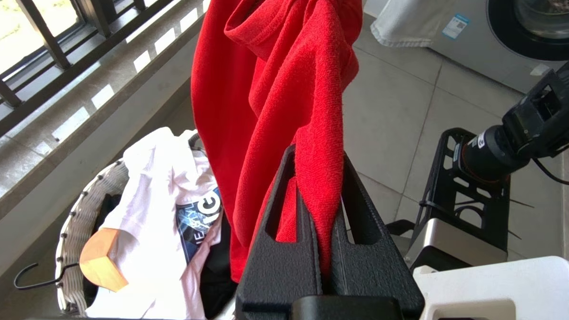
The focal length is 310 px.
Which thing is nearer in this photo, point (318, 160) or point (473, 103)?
point (318, 160)

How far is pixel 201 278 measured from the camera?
0.563m

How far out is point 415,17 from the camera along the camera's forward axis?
0.704 metres

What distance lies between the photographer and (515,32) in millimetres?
1190

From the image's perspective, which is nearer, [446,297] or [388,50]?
[446,297]

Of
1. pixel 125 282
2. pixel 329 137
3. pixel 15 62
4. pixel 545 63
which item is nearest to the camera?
pixel 329 137

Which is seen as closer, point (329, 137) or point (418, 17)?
point (329, 137)

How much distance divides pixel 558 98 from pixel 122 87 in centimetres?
86.0

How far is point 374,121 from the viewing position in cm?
122.6

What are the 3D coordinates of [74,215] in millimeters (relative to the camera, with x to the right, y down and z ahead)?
(-379, 99, 553)

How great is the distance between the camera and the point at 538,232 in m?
1.134

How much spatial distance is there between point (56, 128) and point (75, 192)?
7.80 inches

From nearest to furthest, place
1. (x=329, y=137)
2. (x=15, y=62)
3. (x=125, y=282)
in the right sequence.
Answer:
(x=329, y=137) → (x=125, y=282) → (x=15, y=62)

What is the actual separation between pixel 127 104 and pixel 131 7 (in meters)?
0.262

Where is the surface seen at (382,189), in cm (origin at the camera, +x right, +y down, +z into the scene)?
(34.5, 10.3, 108.0)

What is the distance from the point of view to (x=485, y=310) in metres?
0.334

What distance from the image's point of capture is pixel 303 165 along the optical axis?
0.336 feet

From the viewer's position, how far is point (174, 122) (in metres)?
1.065

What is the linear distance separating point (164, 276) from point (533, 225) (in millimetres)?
1306

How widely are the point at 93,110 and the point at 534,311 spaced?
33.60 inches

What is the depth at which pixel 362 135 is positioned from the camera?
1.181 meters

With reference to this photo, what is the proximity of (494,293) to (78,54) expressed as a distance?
898 millimetres

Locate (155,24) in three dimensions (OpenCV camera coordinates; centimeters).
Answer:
(-37.2, -39.2, 89.1)
